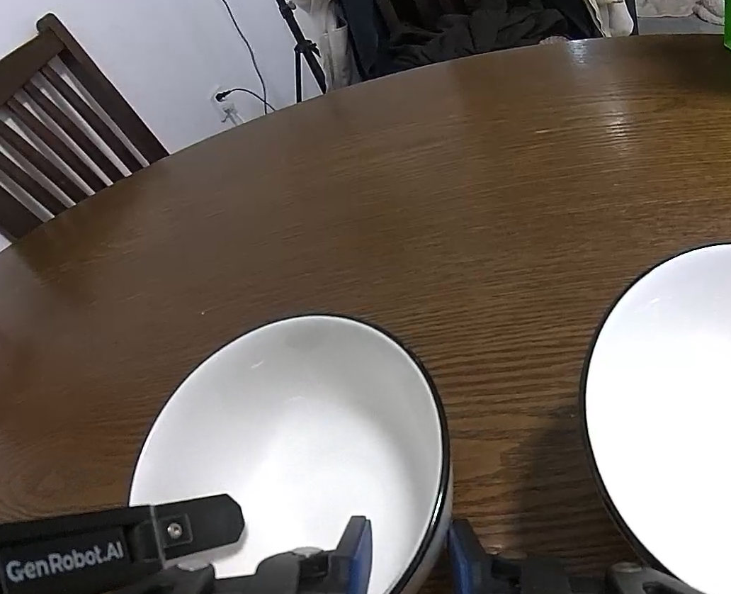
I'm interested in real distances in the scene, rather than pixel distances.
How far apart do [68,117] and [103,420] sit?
2.593 ft

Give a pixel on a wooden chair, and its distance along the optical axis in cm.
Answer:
[32,137], 75.9 cm

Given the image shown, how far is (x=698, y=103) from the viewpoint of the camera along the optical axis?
280mm

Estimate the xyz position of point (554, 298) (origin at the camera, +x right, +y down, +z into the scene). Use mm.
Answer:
(82, -1, 221)

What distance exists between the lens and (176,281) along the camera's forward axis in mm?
344

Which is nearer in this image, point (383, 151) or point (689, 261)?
point (689, 261)

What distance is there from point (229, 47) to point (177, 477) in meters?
1.50

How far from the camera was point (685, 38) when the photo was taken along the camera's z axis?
0.34 m

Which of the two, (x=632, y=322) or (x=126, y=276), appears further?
(x=126, y=276)

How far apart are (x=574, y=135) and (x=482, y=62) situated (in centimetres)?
14.1

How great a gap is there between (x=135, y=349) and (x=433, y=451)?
0.816 ft

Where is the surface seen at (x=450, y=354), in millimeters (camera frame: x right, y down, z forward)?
(36, 24, 222)

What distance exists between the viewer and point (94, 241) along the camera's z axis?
45.6cm

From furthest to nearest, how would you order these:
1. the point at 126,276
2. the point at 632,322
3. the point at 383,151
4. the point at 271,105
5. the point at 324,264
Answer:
1. the point at 271,105
2. the point at 126,276
3. the point at 383,151
4. the point at 324,264
5. the point at 632,322

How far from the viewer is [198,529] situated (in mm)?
145

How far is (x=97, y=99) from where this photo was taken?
0.89m

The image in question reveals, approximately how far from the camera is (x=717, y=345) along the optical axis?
0.14 m

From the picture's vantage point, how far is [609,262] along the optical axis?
0.22 metres
